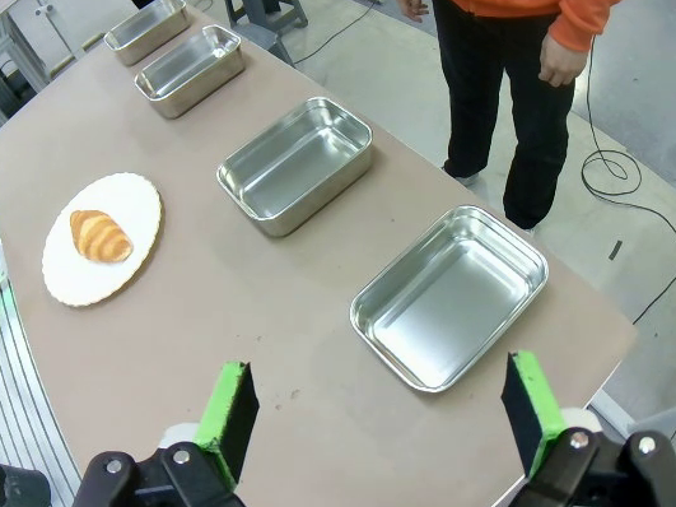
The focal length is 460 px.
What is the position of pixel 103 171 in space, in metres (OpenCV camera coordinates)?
(-0.397, -0.136, 0.700)

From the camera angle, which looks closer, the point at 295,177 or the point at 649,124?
the point at 295,177

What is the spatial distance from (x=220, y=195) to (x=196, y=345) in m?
0.21

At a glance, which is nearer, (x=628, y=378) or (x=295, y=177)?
(x=295, y=177)

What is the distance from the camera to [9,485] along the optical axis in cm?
52.6

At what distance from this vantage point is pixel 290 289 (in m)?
0.52

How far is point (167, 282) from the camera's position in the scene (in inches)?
22.21

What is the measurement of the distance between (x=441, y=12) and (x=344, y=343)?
2.696 ft

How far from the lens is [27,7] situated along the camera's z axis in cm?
325.0

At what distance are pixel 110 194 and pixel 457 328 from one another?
0.55 metres

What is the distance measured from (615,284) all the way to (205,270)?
125.8cm

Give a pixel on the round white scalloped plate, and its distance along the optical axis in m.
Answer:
(94, 284), 0.576 m

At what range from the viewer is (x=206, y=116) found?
0.70 m

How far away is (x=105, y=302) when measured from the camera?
1.870ft

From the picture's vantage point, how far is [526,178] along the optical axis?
120.5cm

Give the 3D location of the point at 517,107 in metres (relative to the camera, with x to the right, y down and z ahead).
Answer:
(0.425, -0.346, 0.998)

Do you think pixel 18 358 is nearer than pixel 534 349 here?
No

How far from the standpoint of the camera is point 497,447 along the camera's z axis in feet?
1.30
